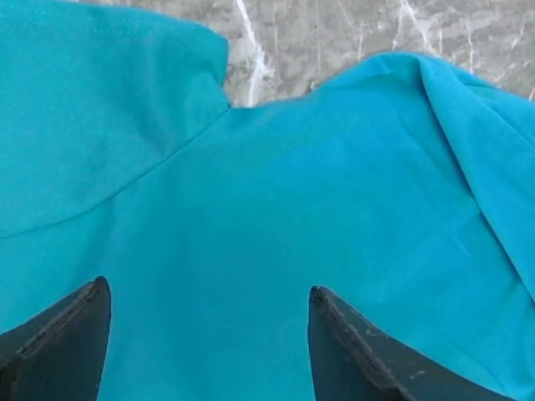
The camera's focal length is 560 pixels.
How far ahead of the fingertips is the teal cloth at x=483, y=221, measured along the gripper's pointing direction (millimetres)? Roughly is fine.
Answer:
165
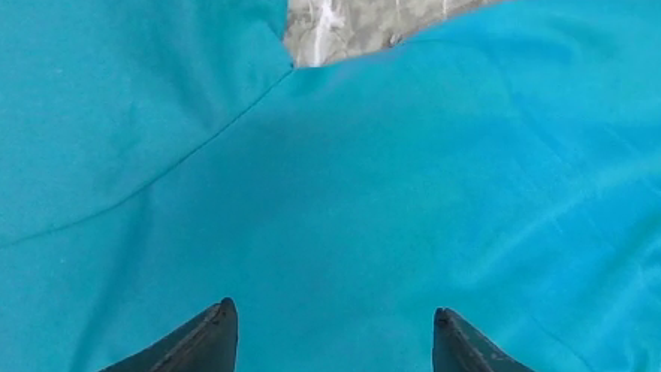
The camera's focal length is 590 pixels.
How far ahead of the fingertips is the teal cloth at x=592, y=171, measured along the gripper's pointing direction (millimetres)? Roughly is fine.
Answer:
182
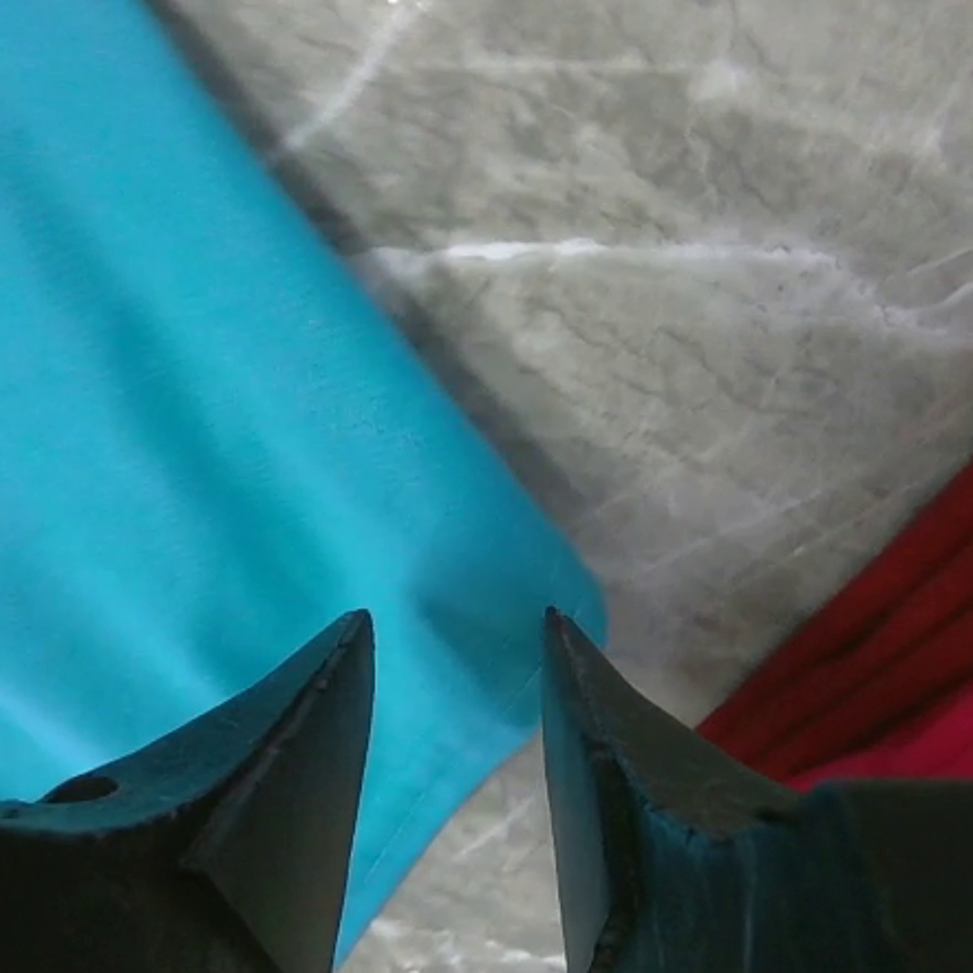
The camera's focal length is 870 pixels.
How far ahead of the fingertips is the teal cloth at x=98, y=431, measured along the gripper's pointing direction (millimetres)? Roughly is fine.
Answer:
43
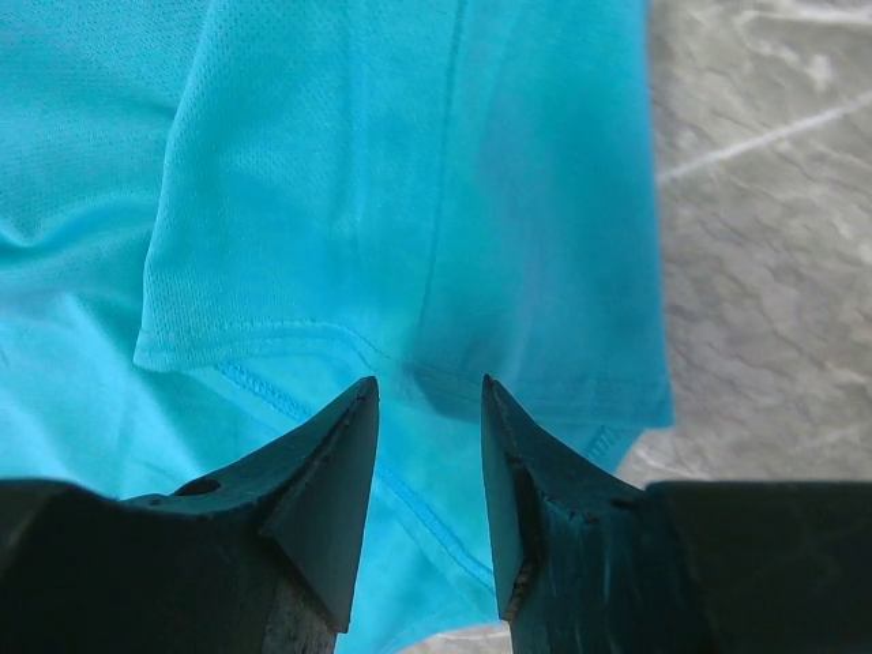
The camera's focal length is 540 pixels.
How far ahead of the fingertips is the teal cloth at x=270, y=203, measured along the gripper's pointing direction (millimetres)? Roughly is fine.
Answer:
44
